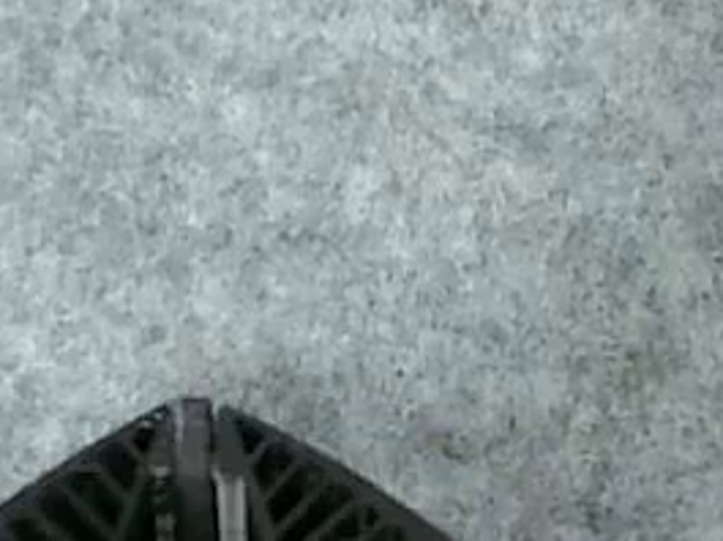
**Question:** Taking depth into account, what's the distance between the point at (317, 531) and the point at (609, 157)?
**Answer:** 6.5 cm

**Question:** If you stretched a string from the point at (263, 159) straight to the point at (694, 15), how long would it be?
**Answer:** 5.7 cm

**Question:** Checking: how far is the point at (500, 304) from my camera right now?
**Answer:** 14.6 cm

